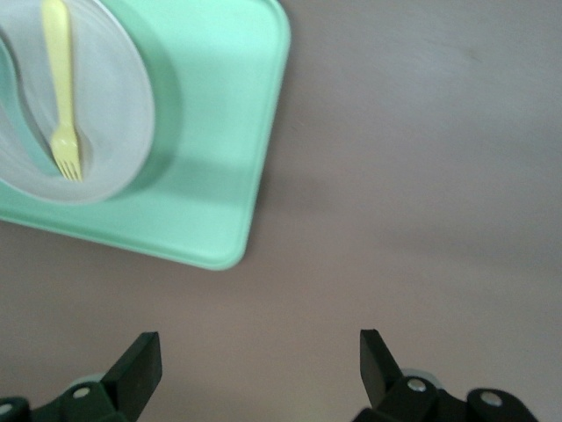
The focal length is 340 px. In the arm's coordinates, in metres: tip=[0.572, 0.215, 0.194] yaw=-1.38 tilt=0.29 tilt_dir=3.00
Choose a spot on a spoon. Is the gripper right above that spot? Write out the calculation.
Spoon: at (36, 147)
Where the gripper would land: (288, 200)
Error right in the picture ≈ -0.247 m
Error up in the picture ≈ 0.055 m
Picture right, in the arm's axes = (cos(yaw), sin(yaw)) = (cos(-1.38), sin(-1.38)) = (0.190, -0.982)
Picture up, in the arm's axes = (-sin(yaw), cos(yaw)) = (0.982, 0.190)
Move = error right · picture right + error up · picture up = -0.247 · (0.190, -0.982) + 0.055 · (0.982, 0.190) = (0.007, 0.253) m
Target = tip + move = (0.572, 0.215) + (0.007, 0.253) = (0.579, 0.468) m
Distance to move = √(0.007² + 0.253²) = 0.253 m
Lined up (within 0.02 m)? 0.253 ≥ 0.02, so no
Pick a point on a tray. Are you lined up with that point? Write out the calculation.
Tray: at (213, 54)
Where the gripper would land: (288, 200)
Error right in the picture ≈ -0.063 m
Error up in the picture ≈ 0.133 m
Picture right, in the arm's axes = (cos(yaw), sin(yaw)) = (cos(-1.38), sin(-1.38)) = (0.190, -0.982)
Picture up, in the arm's axes = (-sin(yaw), cos(yaw)) = (0.982, 0.190)
Move = error right · picture right + error up · picture up = -0.063 · (0.190, -0.982) + 0.133 · (0.982, 0.190) = (0.119, 0.087) m
Target = tip + move = (0.572, 0.215) + (0.119, 0.087) = (0.691, 0.302) m
Distance to move = √(0.119² + 0.087²) = 0.147 m
Lined up (within 0.02 m)? 0.147 ≥ 0.02, so no
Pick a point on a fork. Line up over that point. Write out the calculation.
Fork: at (65, 147)
Where the gripper would land: (288, 200)
Error right in the picture ≈ -0.212 m
Error up in the picture ≈ 0.056 m
Picture right, in the arm's axes = (cos(yaw), sin(yaw)) = (cos(-1.38), sin(-1.38)) = (0.190, -0.982)
Picture up, in the arm's axes = (-sin(yaw), cos(yaw)) = (0.982, 0.190)
Move = error right · picture right + error up · picture up = -0.212 · (0.190, -0.982) + 0.056 · (0.982, 0.190) = (0.015, 0.219) m
Target = tip + move = (0.572, 0.215) + (0.015, 0.219) = (0.587, 0.434) m
Distance to move = √(0.015² + 0.219²) = 0.220 m
Lined up before the move (within 0.02 m)? 0.220 ≥ 0.02, so no
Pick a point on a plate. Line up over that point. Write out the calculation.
Plate: at (114, 101)
Where the gripper would land: (288, 200)
Error right in the picture ≈ -0.159 m
Error up in the picture ≈ 0.097 m
Picture right, in the arm's axes = (cos(yaw), sin(yaw)) = (cos(-1.38), sin(-1.38)) = (0.190, -0.982)
Picture up, in the arm's axes = (-sin(yaw), cos(yaw)) = (0.982, 0.190)
Move = error right · picture right + error up · picture up = -0.159 · (0.190, -0.982) + 0.097 · (0.982, 0.190) = (0.065, 0.175) m
Target = tip + move = (0.572, 0.215) + (0.065, 0.175) = (0.637, 0.390) m
Distance to move = √(0.065² + 0.175²) = 0.187 m
Lined up before the move (within 0.02 m)? 0.187 ≥ 0.02, so no
